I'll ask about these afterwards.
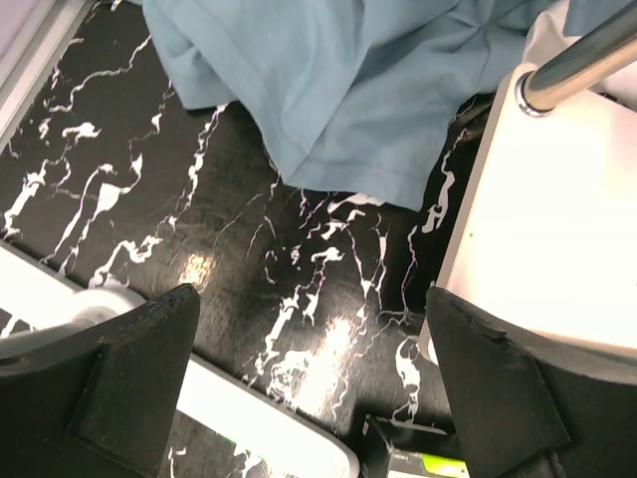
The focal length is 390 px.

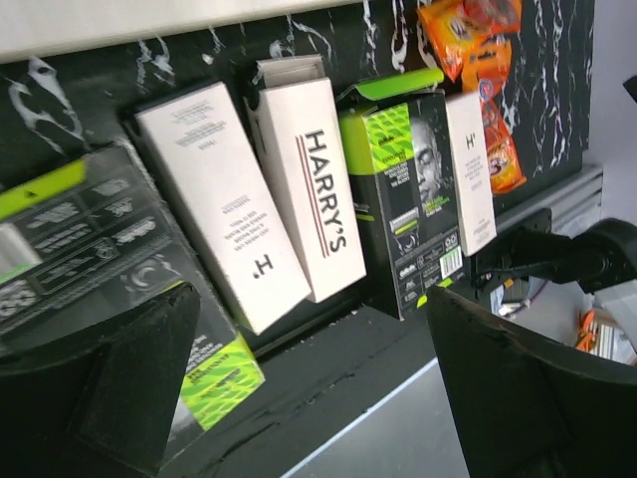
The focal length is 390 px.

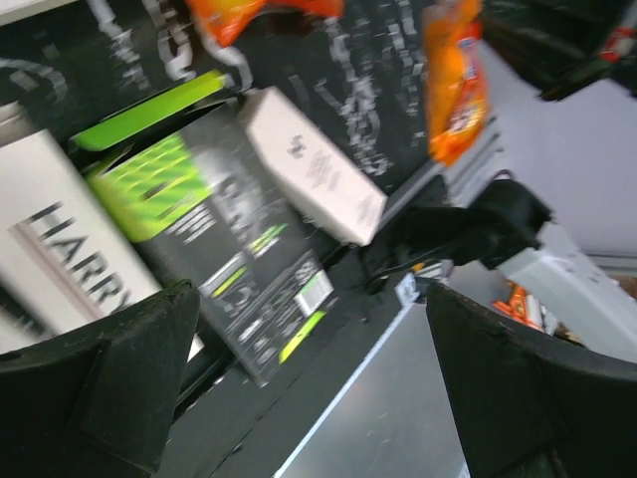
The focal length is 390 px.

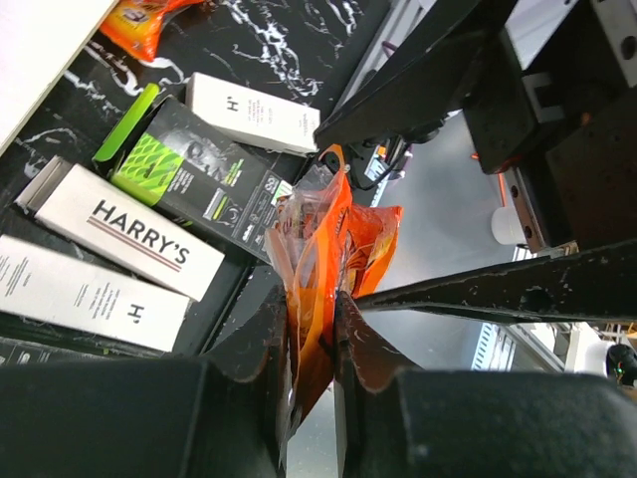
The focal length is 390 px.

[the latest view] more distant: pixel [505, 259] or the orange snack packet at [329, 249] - Pixel [505, 259]
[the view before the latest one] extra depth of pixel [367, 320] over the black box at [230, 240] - 18.0 centimeters
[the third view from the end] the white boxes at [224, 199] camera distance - 25.1 centimeters
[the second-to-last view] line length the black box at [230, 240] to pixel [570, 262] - 32.4 centimeters
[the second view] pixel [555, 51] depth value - 53.4 centimeters
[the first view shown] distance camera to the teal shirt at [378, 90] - 26.7 centimeters
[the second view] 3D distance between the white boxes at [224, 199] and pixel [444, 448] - 47.4 centimeters
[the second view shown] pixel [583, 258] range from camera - 43.3 centimeters
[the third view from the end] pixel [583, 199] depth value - 66.9 centimeters
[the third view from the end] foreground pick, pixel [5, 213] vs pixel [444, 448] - Pixel [5, 213]
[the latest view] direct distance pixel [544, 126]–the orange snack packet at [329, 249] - 9.5 centimeters
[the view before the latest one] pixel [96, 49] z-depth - 24.8 centimeters
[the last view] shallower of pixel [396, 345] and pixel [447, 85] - Pixel [396, 345]
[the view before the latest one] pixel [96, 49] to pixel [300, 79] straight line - 17.3 centimeters
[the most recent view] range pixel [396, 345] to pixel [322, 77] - 54.8 centimeters
